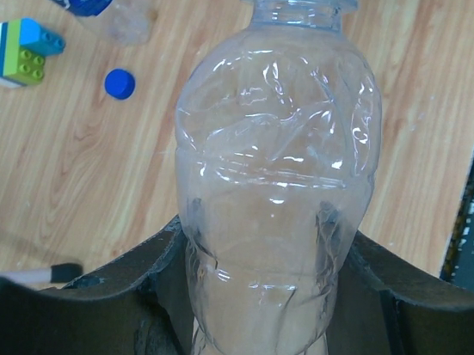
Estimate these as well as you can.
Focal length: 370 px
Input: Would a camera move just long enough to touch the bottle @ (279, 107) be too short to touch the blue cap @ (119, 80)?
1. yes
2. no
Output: 1
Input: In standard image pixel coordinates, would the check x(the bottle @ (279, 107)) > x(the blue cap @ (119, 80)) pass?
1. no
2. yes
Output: 2
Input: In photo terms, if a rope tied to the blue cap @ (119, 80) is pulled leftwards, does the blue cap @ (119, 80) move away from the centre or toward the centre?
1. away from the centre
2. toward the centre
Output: 1
